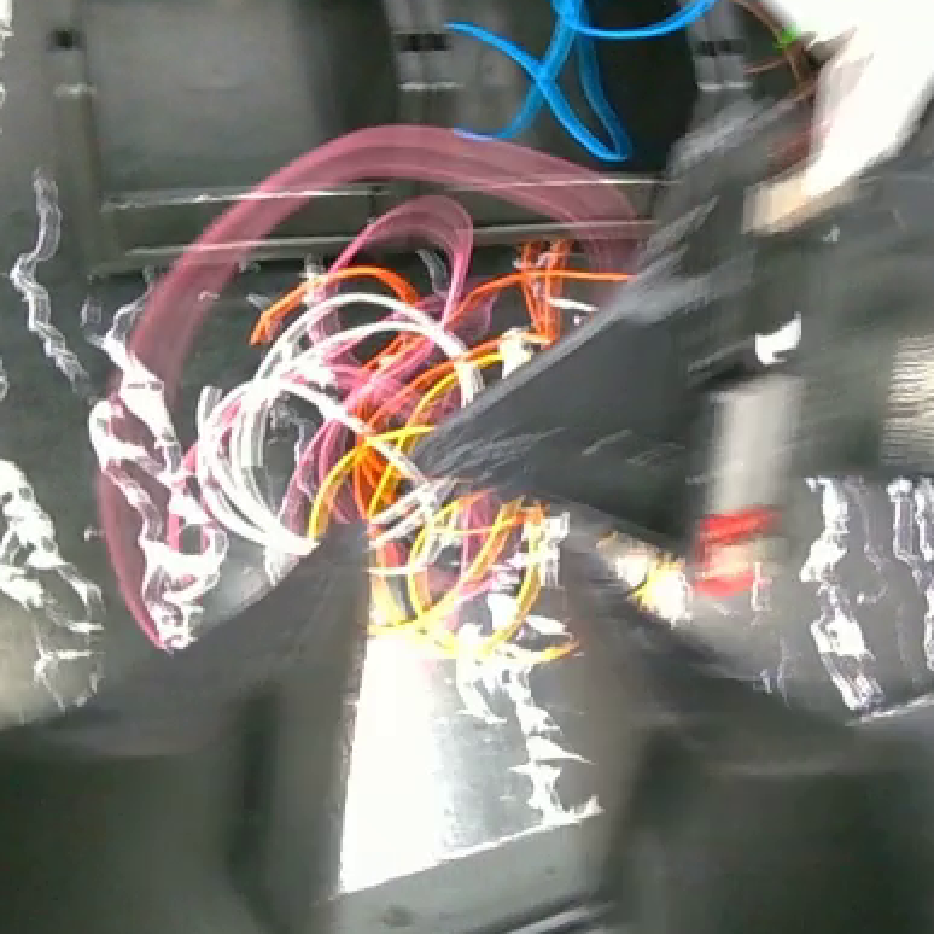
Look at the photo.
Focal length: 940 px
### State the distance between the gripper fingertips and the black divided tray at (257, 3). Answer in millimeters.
326 millimeters

